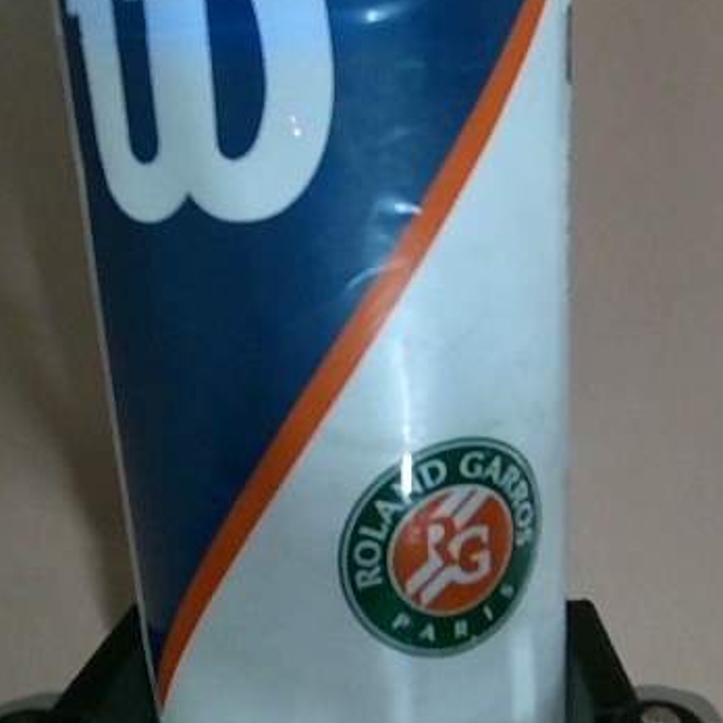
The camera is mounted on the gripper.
(1) Vertical offset of the can at [352, 356] w.r.t. gripper axis, gripper frame. [metres] A rough figure will do.
Solution: Up: 0.07 metres
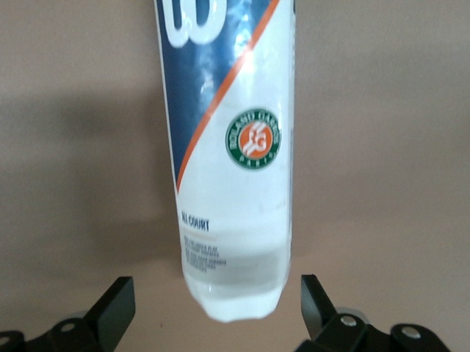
(2) Vertical offset of the can at [231, 147] w.r.t. gripper axis, gripper frame. [metres] A rough figure will do.
Solution: Up: 0.08 metres
